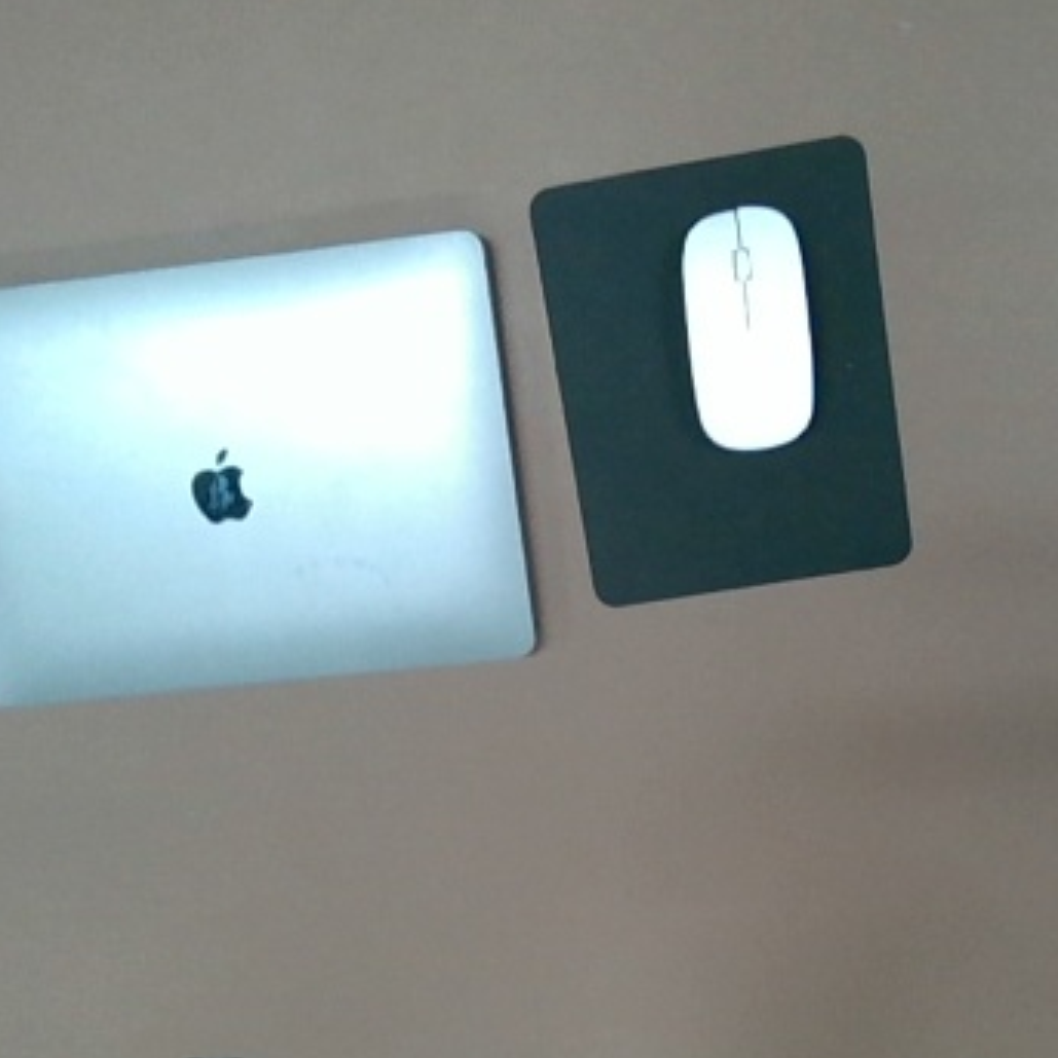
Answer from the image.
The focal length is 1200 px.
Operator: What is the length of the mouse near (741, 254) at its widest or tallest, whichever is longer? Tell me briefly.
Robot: It's 11.3 cm long.
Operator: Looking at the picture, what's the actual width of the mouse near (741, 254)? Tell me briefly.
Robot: It's about 5.8 cm across.
